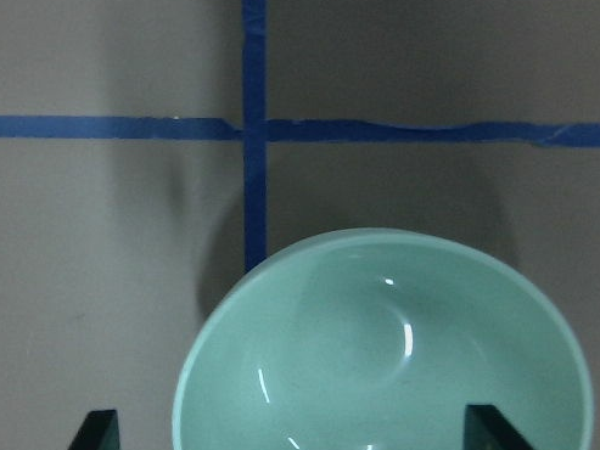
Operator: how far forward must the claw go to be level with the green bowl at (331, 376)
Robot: ~9.4 cm
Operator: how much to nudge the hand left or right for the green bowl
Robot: 2.7 cm right
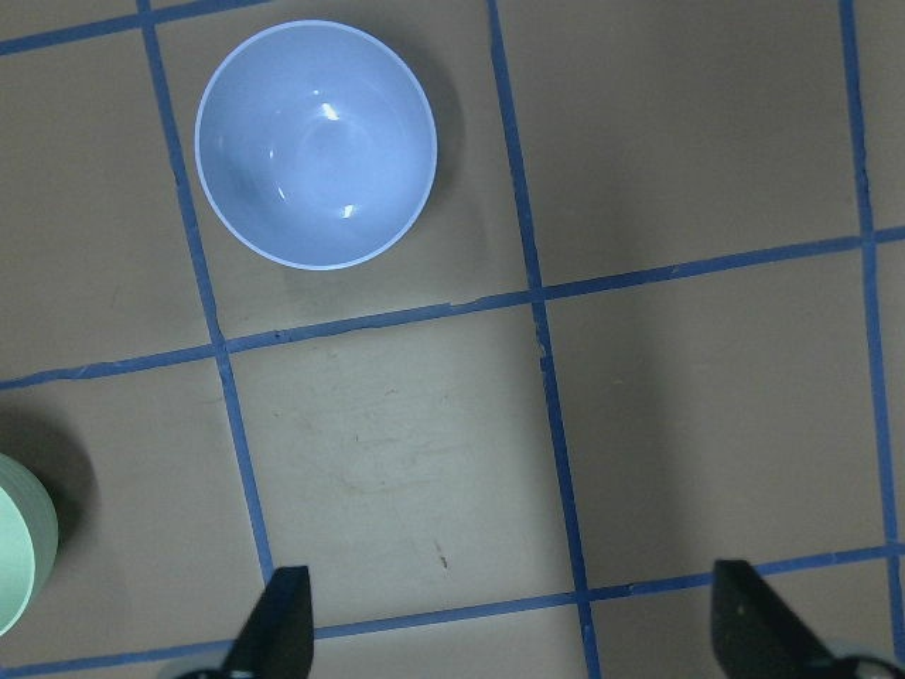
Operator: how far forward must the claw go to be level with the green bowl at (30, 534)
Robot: ~27.3 cm
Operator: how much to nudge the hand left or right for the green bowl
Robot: 30.5 cm left
